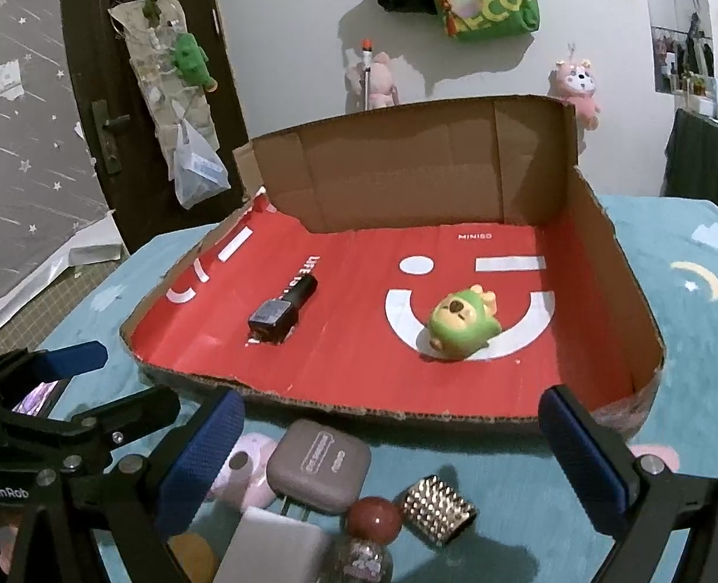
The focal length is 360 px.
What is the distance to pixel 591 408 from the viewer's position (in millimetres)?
163

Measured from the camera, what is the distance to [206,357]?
28.5 centimetres

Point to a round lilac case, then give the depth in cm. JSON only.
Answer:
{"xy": [240, 471], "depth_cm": 17.1}

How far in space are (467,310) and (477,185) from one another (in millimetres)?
186

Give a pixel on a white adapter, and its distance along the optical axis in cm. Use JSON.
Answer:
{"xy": [267, 570], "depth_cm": 12.2}

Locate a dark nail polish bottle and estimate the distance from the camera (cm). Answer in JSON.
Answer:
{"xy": [281, 310], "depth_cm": 28.6}

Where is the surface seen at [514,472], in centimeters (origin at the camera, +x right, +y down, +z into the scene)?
(7.9, 9.6, 15.7)

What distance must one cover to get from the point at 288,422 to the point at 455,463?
10.9cm

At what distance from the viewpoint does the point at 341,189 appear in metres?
0.40

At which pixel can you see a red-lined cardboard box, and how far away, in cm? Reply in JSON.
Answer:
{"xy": [593, 243], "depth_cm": 21.8}

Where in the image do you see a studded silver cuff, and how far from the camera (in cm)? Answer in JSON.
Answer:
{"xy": [439, 509], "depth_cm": 13.4}

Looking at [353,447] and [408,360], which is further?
[408,360]

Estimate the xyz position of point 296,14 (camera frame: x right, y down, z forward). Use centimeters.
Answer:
(-28.3, -111.3, 111.7)

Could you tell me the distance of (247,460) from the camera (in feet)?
0.58

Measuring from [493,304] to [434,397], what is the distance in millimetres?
73

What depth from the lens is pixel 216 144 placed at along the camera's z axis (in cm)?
132.9

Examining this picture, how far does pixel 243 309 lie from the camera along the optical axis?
333 millimetres

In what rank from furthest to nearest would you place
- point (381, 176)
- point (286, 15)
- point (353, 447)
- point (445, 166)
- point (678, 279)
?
1. point (286, 15)
2. point (381, 176)
3. point (445, 166)
4. point (678, 279)
5. point (353, 447)

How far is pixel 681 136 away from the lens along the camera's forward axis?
2.608 feet

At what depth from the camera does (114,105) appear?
87.4 centimetres

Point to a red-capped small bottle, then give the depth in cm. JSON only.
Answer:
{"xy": [366, 541], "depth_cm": 13.0}

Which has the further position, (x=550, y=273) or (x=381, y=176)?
(x=381, y=176)

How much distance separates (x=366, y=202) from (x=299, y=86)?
1230 mm
